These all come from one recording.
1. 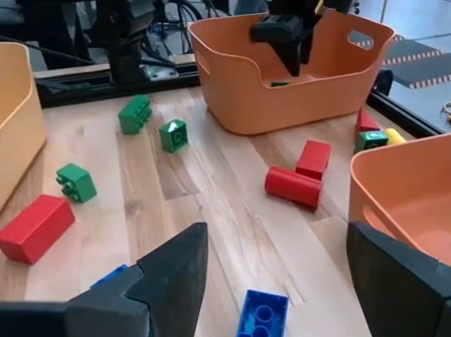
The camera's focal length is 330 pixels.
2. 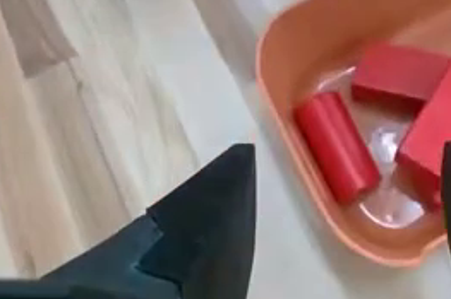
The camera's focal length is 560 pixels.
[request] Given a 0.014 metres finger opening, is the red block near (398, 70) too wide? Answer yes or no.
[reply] Yes.
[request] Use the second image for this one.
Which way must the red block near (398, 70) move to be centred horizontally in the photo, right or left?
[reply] Left.
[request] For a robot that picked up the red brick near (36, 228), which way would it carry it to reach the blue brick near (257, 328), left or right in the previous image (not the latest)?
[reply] Right.
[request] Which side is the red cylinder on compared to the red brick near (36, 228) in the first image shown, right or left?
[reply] Right.
